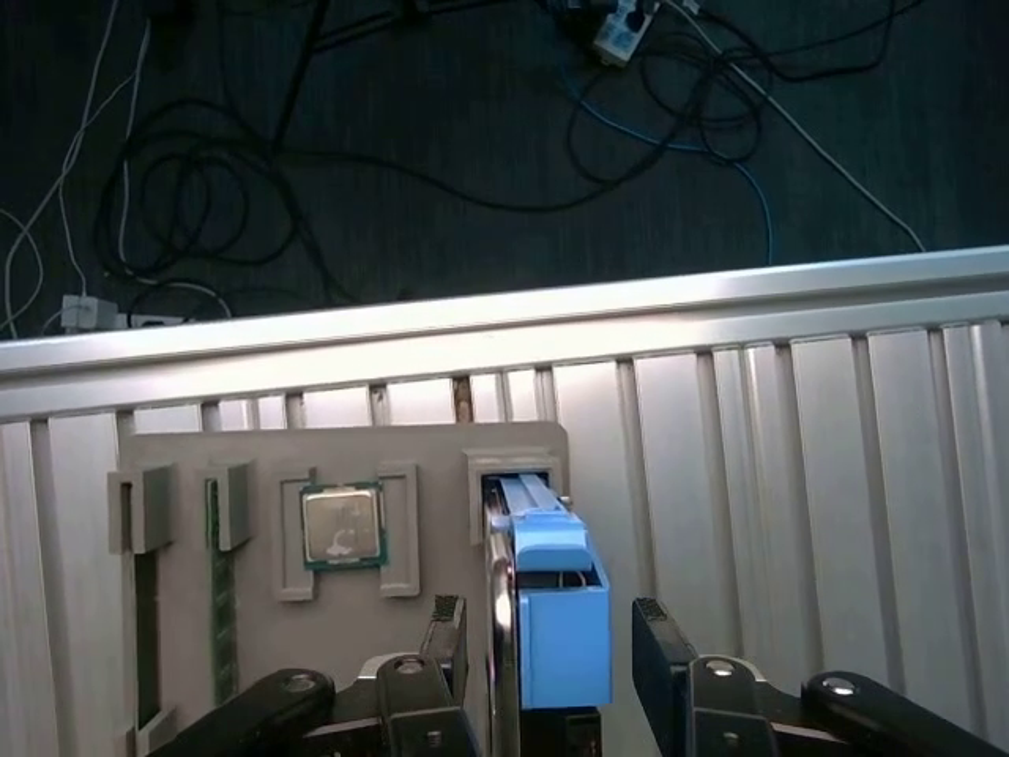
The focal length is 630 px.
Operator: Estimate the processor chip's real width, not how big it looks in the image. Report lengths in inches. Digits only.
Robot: 1.4
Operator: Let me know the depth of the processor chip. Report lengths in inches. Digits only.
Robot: 10.8
